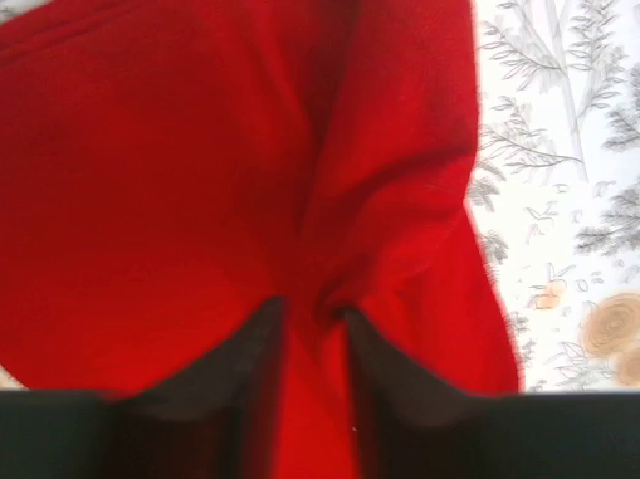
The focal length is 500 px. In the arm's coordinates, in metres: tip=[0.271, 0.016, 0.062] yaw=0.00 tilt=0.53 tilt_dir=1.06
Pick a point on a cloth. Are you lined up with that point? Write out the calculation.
Cloth: at (175, 171)
Going straight down, the gripper lands at: (280, 253)
Offset right in the image ≈ -0.035 m
Offset up in the image ≈ 0.033 m
Image right, in the arm's axes = (cos(yaw), sin(yaw)) = (cos(0.00), sin(0.00)) = (1.000, 0.000)
Image up, in the arm's axes = (-sin(yaw), cos(yaw)) = (0.000, 1.000)
Move = offset right * image right + offset up * image up = -0.035 * (1.000, 0.000) + 0.033 * (0.000, 1.000) = (-0.035, 0.033) m
New position = tip + move = (0.271, 0.016) + (-0.035, 0.033) = (0.236, 0.049) m
Length of the move = sqrt((-0.035)^2 + 0.033^2) = 0.048 m
Lined up (within 0.02 m)? 0.048 >= 0.02, so no
